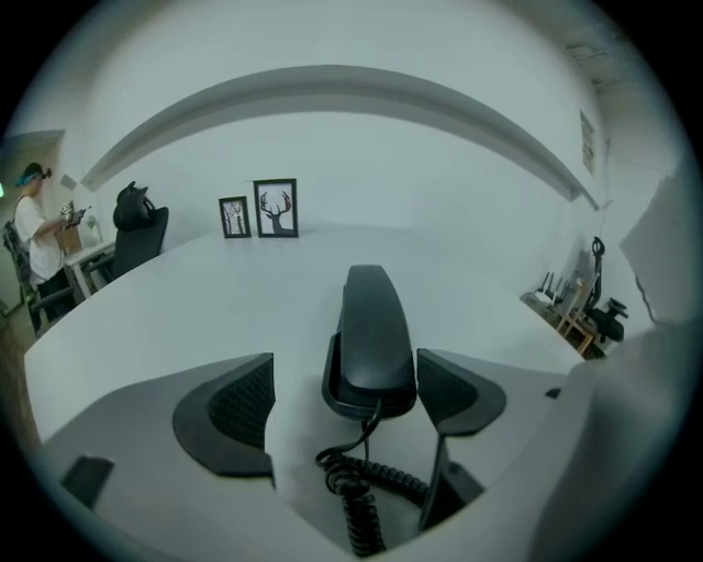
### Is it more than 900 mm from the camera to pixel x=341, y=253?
no

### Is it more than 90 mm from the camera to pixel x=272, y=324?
yes

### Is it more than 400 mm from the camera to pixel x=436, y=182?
yes

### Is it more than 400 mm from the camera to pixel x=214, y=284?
no

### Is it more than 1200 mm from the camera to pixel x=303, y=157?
no

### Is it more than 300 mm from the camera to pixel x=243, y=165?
yes

